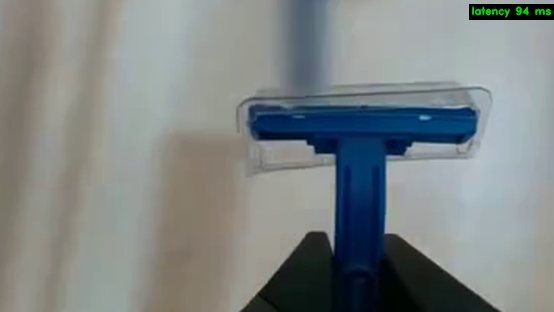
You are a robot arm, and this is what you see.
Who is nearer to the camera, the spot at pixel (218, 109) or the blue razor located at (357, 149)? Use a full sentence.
Of the spot at pixel (218, 109) and the blue razor located at (357, 149), the lower depth value goes to the blue razor located at (357, 149).
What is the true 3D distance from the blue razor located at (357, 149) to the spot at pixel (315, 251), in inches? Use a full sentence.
The distance separating the blue razor located at (357, 149) and the spot at pixel (315, 251) is roughly 0.8 in.
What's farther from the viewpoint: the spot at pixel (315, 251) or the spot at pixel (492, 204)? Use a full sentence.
Of the spot at pixel (315, 251) and the spot at pixel (492, 204), the more remote from the camera is the spot at pixel (492, 204).
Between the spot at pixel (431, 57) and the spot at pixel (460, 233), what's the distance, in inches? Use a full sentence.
A straight line from the spot at pixel (431, 57) to the spot at pixel (460, 233) would be 3.1 in long.
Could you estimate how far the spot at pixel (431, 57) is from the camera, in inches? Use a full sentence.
The spot at pixel (431, 57) sits 8.9 in from the camera.
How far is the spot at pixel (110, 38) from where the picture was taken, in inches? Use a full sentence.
From the lens, the spot at pixel (110, 38) is about 9.3 in away.
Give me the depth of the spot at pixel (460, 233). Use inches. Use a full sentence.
Along the camera's viewing axis, the spot at pixel (460, 233) is 8.8 in out.
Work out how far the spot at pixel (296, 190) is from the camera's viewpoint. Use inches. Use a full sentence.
The picture puts the spot at pixel (296, 190) at a depth of 9.0 in.
